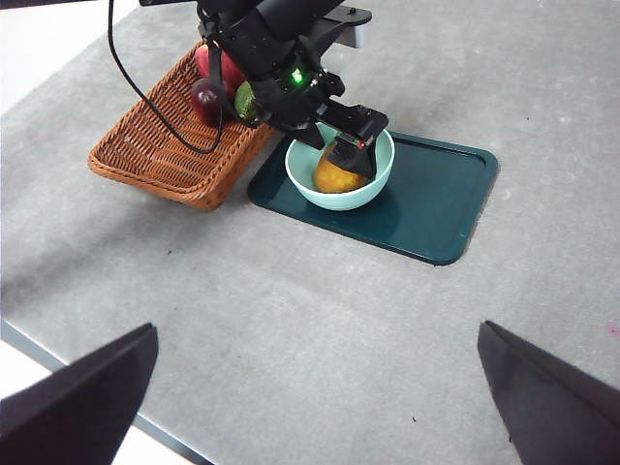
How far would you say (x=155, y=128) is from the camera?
1.957ft

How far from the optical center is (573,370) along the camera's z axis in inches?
3.65

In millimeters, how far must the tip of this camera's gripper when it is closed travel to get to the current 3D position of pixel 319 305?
315

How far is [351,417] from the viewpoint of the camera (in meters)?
0.37

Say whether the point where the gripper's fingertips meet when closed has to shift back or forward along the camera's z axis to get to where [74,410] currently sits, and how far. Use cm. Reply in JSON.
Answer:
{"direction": "back", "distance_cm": 3.6}

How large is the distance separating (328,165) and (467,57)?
30.3cm

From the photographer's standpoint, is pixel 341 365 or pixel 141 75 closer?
pixel 341 365

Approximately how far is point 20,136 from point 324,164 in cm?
52.8

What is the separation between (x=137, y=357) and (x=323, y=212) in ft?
1.29

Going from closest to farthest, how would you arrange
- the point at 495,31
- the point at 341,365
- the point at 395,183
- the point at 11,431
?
the point at 11,431, the point at 341,365, the point at 395,183, the point at 495,31

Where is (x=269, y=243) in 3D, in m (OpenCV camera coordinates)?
(-0.054, 0.014, 0.489)

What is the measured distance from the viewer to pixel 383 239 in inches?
18.24

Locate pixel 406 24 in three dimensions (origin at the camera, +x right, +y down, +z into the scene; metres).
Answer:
(0.140, -0.327, 0.695)

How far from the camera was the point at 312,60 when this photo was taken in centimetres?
39.1

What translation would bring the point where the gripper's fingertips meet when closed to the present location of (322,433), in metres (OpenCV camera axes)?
(0.003, 0.140, 0.244)

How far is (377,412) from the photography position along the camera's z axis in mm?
369

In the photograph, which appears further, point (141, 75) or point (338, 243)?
point (141, 75)

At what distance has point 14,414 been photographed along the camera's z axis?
77 mm

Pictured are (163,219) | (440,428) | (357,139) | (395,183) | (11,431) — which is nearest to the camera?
(11,431)

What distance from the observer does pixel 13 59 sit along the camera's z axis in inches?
29.15

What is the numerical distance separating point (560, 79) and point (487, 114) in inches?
4.37

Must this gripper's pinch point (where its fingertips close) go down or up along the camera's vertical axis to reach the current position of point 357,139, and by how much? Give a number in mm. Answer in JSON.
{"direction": "up", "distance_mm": 120}

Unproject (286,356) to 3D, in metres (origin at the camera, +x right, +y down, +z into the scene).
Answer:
(-0.030, 0.117, 0.410)

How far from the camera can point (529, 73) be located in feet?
1.91

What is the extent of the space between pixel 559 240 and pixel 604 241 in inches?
1.55

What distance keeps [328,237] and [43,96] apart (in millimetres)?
603
